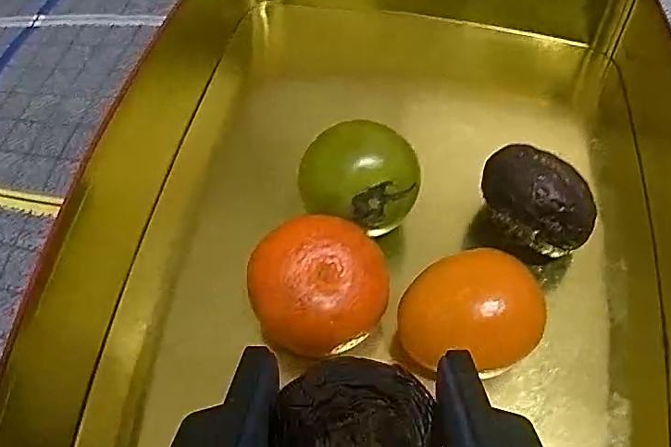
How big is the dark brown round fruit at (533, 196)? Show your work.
True size: about 3.9 cm
Endpoints: (492, 154), (581, 244)
Size in pixels = sqrt((581 - 492)^2 + (244 - 154)^2) = 127 px
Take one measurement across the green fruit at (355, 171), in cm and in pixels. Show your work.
True size: about 3.5 cm
Endpoints: (305, 153), (416, 194)
Size in pixels = sqrt((416 - 305)^2 + (194 - 153)^2) = 118 px
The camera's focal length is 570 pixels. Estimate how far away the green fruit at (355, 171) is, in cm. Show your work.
Depth = focal length * true size / size in pixels = 570 * 3.5 / 118 = 16.9 cm
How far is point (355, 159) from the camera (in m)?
0.159
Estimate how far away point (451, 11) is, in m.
0.241
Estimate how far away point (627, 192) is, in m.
0.196
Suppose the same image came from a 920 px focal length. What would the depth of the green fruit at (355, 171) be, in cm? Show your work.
Depth = focal length * true size / size in pixels = 920 * 3.5 / 118 = 27.3 cm
